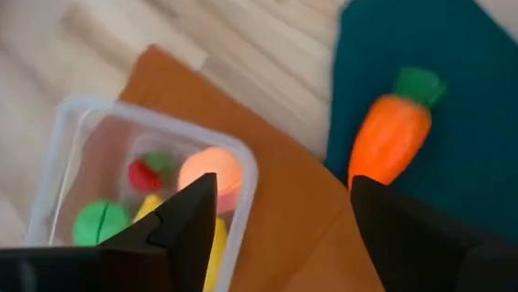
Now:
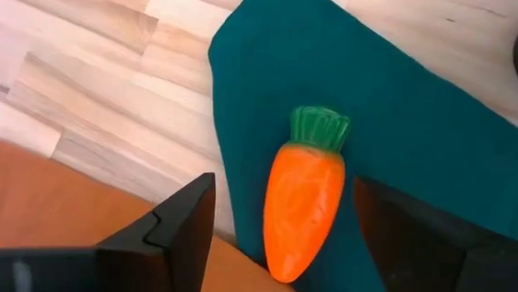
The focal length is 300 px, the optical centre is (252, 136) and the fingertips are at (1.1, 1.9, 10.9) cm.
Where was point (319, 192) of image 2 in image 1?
[406, 133]
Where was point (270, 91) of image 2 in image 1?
[384, 53]
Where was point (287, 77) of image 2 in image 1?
[401, 44]
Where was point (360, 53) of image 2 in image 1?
[475, 38]
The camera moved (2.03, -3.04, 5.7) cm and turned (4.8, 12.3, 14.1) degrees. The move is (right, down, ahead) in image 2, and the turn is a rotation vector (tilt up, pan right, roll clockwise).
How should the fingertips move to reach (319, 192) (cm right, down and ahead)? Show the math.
In image 1: (406, 133)
Lens distortion: small
Corrected for the turn = (406, 133) rotated by (-4.8, -12.3, -14.1) degrees = (330, 130)
Shift in y = 130 − 192 = -62 px
Pixels from centre = 130 − 136 = -6 px
Depth = (focal length × move down − pixels from centre × move ahead) ÷ shift = (300 × (-3.04) − (-6) × 5.7) ÷ (-62) = (-912 − (-34.2)) ÷ (-62) = -877.8 ÷ (-62) = 14.2 cm
Right of the camera = (x − centre x) × depth ÷ focal length = (319 − 252) × 14.2 ÷ 300 = 3.2 cm
Down from the camera = (y − centre y) × depth ÷ focal length = (192 − 136) × 14.2 ÷ 300 = 2.7 cm
From the fingertips = (right, down, depth) − fingertips = (3.2, 2.7, 14.2) − (1.1, 1.9, 10.9) = (2.1, 0.8, 3.3) cm
Between the fingers? no
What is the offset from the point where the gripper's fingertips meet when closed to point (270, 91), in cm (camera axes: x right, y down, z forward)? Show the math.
In image 1: (384, 53)
Lens distortion: small
Corrected for the turn = (384, 53) rotated by (-4.8, -12.3, -14.1) degrees = (293, 64)
Shift in y = 64 − 91 = -27 px
Pixels from centre = 64 − 136 = -72 px
Depth = (focal length × move down − pixels from centre × move ahead) ÷ shift = (300 × (-3.04) − (-72) × 5.7) ÷ (-27) = (-912 − (-410.4)) ÷ (-27) = -501.6 ÷ (-27) = 18.6 cm
Right of the camera = (x − centre x) × depth ÷ focal length = (270 − 252) × 18.6 ÷ 300 = 1.1 cm
Down from the camera = (y − centre y) × depth ÷ focal length = (91 − 136) × 18.6 ÷ 300 = -2.8 cm
From the fingertips = (right, down, depth) − fingertips = (1.1, -2.8, 18.6) − (1.1, 1.9, 10.9) = (0.0, -4.7, 7.7) cm
Between the fingers? no
